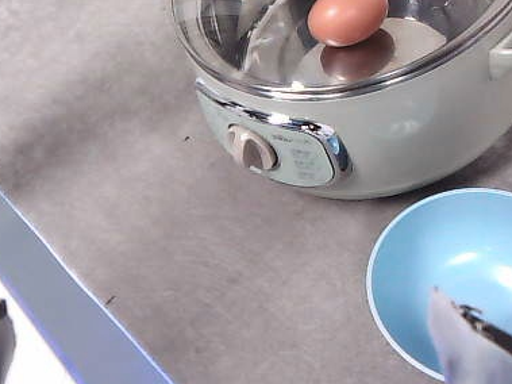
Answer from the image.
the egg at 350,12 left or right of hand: right
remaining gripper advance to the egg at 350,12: 32cm
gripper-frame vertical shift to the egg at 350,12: up by 4cm
